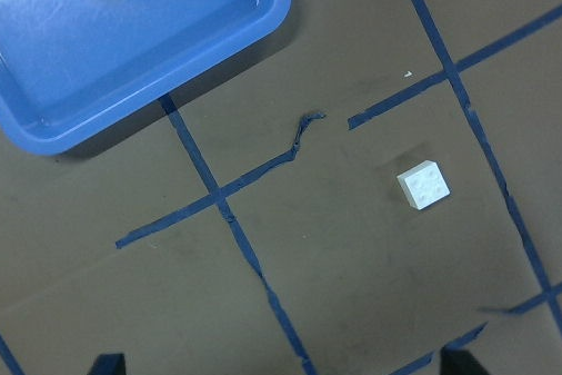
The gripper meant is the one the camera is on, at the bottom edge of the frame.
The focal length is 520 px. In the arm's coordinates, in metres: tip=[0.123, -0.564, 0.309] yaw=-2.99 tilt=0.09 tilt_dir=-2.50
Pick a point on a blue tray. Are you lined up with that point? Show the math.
Blue tray: pixel (76, 16)
Where the gripper would land: (231, 218)
Offset right in the image: about -0.127 m
Offset up in the image: about 0.179 m
Image right, in the arm's axes = (cos(yaw), sin(yaw)) = (cos(-2.99), sin(-2.99)) = (-0.989, -0.151)
Image up, in the arm's axes = (-sin(yaw), cos(yaw)) = (0.151, -0.989)
Move = offset right * image right + offset up * image up = -0.127 * (-0.989, -0.151) + 0.179 * (0.151, -0.989) = (0.153, -0.158) m
Goal = tip + move = (0.123, -0.564) + (0.153, -0.158) = (0.276, -0.722) m
Length of the move = sqrt(0.153^2 + (-0.158)^2) = 0.220 m
Lined up (within 0.02 m)? 0.220 >= 0.02, so no
